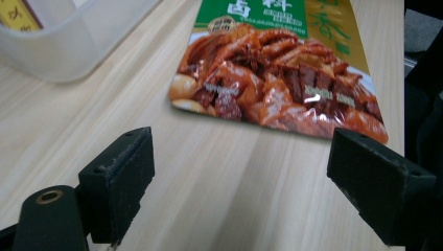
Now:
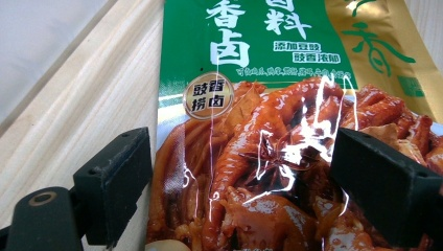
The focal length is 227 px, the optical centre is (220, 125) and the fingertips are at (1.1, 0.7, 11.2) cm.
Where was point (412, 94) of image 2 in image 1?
[342, 51]
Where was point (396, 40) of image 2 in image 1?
[342, 26]
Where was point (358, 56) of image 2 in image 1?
[313, 26]
